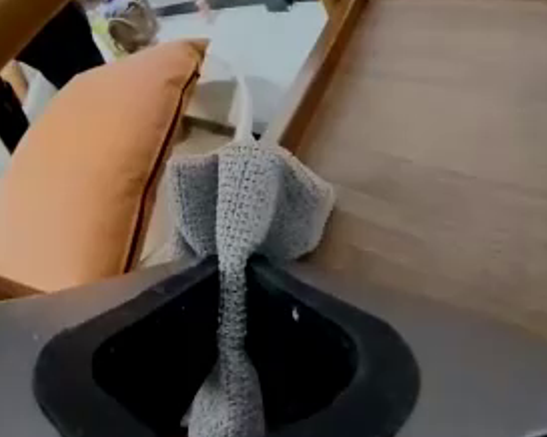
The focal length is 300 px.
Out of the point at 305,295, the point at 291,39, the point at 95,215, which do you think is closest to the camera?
the point at 305,295

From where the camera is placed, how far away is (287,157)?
108mm

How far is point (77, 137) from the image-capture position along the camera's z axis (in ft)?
1.336

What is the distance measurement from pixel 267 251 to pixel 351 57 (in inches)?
4.58

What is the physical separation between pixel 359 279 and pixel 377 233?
1.9 cm

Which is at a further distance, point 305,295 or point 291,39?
point 291,39

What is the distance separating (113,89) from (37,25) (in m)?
0.480

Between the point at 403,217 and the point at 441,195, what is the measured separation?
0.017 meters

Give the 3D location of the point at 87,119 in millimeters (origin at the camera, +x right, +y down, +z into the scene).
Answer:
(-307, -147, 423)

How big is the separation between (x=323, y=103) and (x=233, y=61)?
0.635 meters

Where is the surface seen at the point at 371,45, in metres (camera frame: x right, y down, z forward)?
(0.058, -0.093, 0.149)

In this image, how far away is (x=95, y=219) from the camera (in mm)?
349

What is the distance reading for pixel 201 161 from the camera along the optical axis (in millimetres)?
110

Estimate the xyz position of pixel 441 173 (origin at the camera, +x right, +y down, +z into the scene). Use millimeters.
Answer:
(67, -15, 116)

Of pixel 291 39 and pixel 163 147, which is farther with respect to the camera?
pixel 291 39

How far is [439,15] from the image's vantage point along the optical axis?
0.136 metres

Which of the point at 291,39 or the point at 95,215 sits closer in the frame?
the point at 95,215

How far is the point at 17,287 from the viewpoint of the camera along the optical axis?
0.347ft

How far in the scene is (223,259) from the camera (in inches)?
4.22

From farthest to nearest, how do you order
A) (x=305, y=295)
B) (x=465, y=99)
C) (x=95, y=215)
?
(x=95, y=215)
(x=465, y=99)
(x=305, y=295)

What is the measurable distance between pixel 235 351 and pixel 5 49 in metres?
0.120

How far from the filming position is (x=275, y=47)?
2.068 ft

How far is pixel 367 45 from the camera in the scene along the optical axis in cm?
14.9
